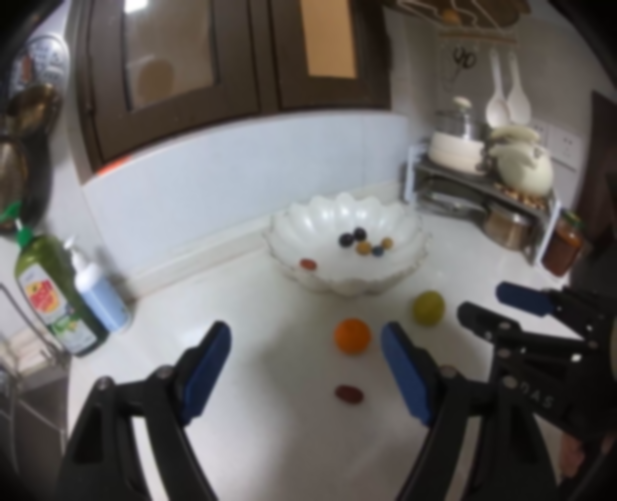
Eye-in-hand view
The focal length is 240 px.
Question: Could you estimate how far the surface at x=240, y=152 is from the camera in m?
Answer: 0.385

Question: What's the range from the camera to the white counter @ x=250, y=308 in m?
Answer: 0.359

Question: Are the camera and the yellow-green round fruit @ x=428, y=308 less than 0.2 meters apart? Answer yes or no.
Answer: no

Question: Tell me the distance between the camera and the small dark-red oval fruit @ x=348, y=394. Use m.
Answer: 0.227

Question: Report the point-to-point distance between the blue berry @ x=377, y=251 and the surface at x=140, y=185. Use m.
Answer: 0.436

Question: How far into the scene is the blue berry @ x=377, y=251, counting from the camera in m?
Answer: 0.419

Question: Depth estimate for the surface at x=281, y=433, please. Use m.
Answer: 0.206

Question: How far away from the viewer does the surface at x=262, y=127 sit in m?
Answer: 0.379

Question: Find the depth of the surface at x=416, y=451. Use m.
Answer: 0.168

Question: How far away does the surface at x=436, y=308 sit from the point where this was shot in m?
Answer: 0.282

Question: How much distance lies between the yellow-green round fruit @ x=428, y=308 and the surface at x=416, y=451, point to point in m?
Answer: 0.185

